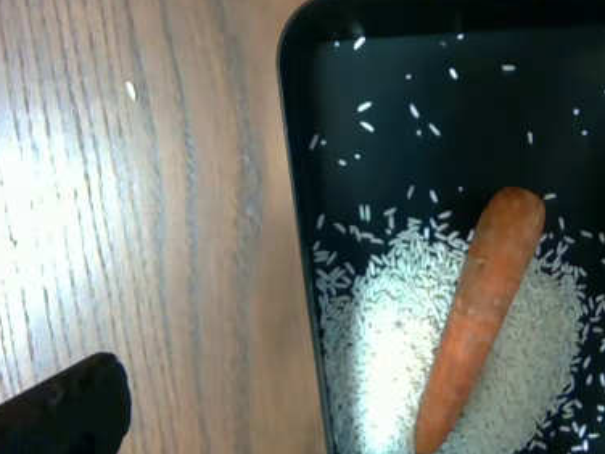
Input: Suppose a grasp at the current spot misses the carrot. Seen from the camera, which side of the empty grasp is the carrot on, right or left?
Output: right
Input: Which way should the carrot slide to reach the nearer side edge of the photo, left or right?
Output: right
